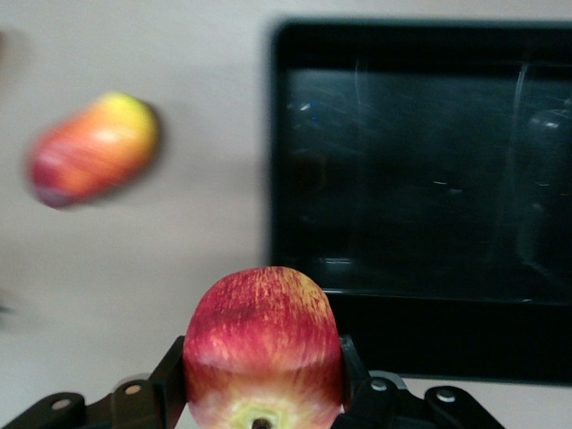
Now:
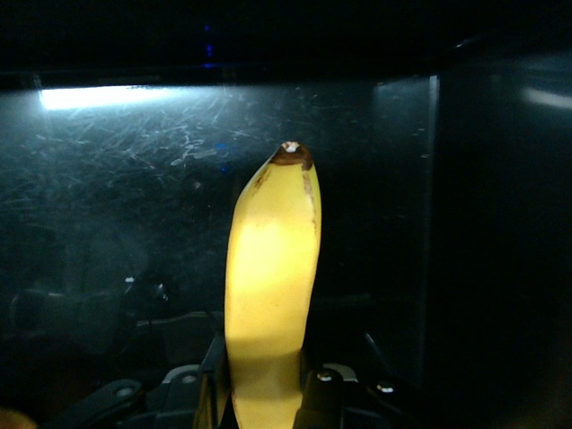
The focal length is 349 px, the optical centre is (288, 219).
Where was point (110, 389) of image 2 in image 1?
on the gripper
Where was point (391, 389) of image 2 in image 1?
on the gripper
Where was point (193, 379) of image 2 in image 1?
on the gripper
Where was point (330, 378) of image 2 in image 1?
on the gripper
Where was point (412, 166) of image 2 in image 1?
out of view
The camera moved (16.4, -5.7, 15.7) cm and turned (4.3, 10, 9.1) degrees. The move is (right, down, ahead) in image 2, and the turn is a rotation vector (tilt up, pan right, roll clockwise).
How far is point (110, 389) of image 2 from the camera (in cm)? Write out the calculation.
Same point in image 1: it moves with the camera, so can't triangulate
Depth by eye ≈ 10.9 cm
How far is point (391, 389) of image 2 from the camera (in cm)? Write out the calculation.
Same point in image 1: it moves with the camera, so can't triangulate
Depth by eye ≈ 10.6 cm
